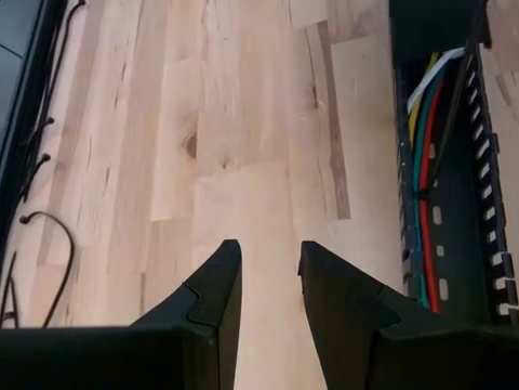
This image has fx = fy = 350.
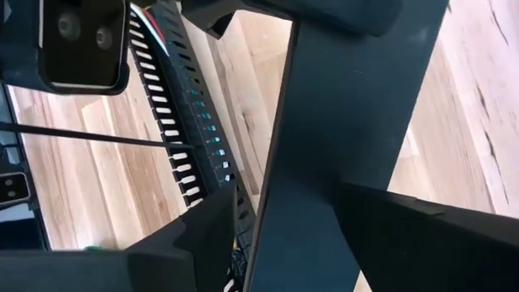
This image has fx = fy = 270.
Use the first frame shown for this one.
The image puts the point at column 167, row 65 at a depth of 380 mm.
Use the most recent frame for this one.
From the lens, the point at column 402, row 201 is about 77 mm away.
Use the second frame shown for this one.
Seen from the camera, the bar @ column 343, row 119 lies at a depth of 96 mm.
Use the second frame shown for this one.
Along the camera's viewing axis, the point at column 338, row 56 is 90 mm out.
